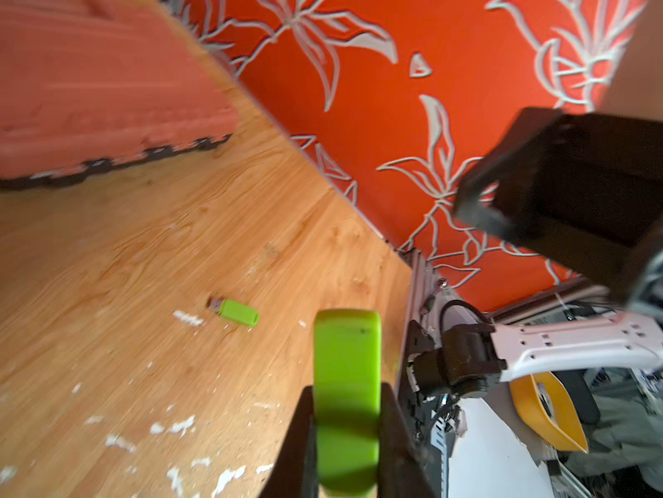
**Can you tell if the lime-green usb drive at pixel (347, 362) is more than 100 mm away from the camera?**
no

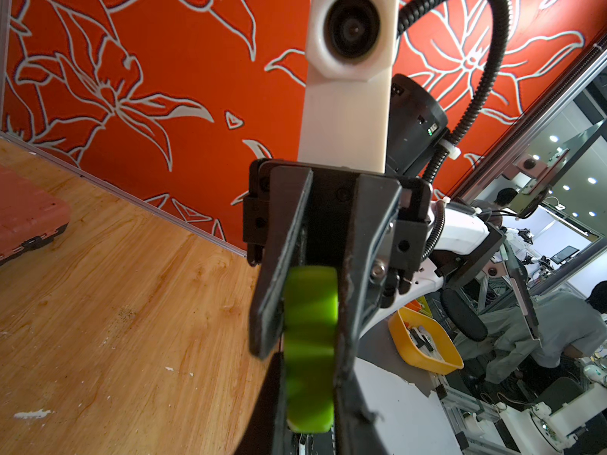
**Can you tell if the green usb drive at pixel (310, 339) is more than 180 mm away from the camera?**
no

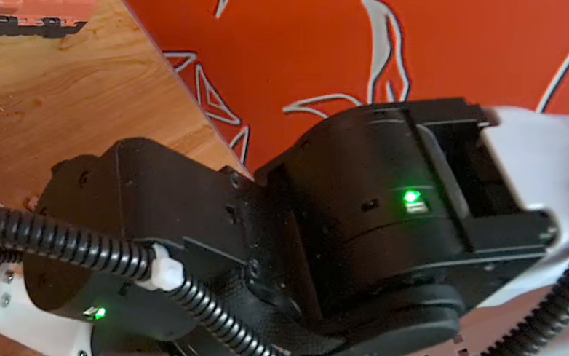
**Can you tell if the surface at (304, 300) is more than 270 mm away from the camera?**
no

